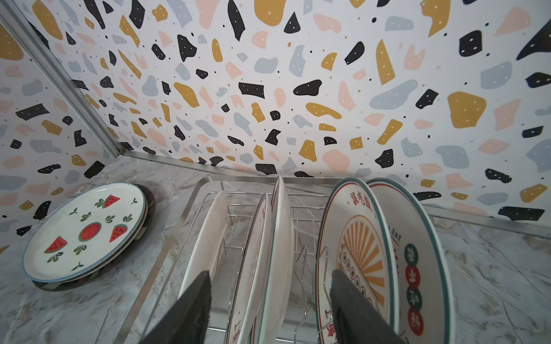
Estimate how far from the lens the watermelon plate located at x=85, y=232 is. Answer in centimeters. 38.8 centimeters.
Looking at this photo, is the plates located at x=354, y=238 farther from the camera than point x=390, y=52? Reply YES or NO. NO.
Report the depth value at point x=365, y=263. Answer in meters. 0.196 meters.
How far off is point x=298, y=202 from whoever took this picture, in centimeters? 42.9 centimeters.
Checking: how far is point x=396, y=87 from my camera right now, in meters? 0.296 meters.
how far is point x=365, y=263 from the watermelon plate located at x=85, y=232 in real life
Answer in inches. 20.1 inches.
